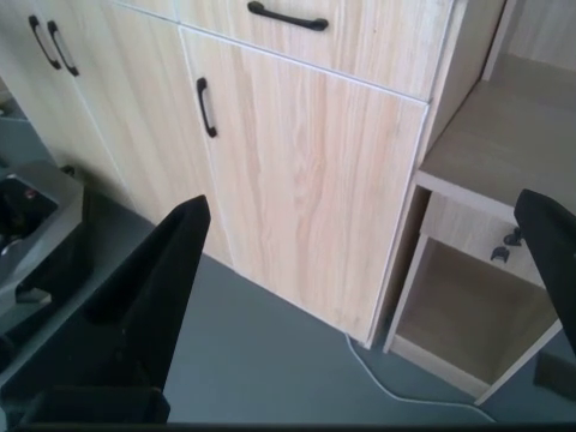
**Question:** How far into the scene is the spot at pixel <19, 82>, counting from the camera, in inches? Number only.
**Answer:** 45.3

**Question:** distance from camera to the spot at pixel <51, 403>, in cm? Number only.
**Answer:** 6.8

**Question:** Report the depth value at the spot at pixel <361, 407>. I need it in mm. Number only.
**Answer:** 962

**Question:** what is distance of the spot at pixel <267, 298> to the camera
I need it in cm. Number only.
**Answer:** 115.2

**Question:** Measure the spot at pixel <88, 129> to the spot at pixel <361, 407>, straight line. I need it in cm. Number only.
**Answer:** 100.6

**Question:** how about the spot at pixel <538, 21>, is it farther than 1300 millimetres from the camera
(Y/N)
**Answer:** N.

